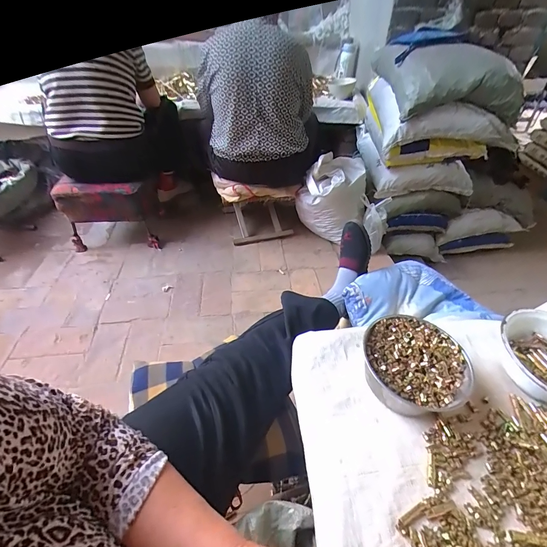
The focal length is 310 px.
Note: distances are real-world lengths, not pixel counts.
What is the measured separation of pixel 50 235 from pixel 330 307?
49.90 inches

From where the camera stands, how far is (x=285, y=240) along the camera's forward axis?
148.4 cm

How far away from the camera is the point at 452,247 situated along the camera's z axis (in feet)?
5.676

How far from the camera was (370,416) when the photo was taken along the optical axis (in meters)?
0.469

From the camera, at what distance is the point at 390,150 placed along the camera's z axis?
4.259 ft

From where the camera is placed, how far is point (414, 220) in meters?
1.549

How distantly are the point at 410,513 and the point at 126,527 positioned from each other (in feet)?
1.061

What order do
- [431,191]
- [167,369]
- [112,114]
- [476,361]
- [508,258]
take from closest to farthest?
[476,361], [167,369], [112,114], [431,191], [508,258]

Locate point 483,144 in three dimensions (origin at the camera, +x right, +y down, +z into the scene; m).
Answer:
(0.886, -0.544, 1.324)

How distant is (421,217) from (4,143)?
1.999 m

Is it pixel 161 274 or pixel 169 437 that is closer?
pixel 169 437

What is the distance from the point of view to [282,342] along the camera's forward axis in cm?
60.8

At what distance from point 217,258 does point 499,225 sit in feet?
4.851

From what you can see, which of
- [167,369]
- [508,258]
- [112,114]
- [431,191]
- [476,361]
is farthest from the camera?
[508,258]

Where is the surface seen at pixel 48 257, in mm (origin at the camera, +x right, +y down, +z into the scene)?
(-931, -64, 1298)

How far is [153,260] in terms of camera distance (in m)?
1.300

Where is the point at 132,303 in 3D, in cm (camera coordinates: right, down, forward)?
(-50.9, 10.7, 113.3)

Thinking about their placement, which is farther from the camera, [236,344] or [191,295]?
[191,295]

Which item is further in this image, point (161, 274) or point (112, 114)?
point (161, 274)

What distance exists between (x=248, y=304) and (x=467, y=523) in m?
0.873

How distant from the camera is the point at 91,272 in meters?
1.237

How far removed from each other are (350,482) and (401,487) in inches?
2.57

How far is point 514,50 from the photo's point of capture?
1632 mm
